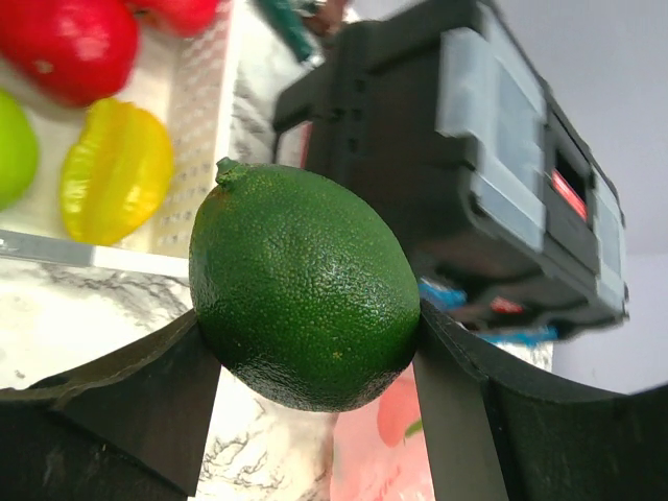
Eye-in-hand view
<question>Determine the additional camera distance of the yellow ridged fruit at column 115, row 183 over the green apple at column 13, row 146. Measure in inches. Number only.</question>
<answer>1.7</answer>
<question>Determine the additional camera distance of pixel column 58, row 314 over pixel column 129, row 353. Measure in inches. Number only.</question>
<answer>6.5</answer>
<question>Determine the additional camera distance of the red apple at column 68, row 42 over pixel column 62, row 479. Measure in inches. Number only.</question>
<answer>6.2</answer>
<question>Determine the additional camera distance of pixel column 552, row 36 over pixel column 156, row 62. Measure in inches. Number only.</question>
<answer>6.3</answer>
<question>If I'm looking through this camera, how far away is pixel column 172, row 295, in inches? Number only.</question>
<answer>12.2</answer>
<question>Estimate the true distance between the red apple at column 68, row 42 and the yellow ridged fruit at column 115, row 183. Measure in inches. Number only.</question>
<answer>3.0</answer>
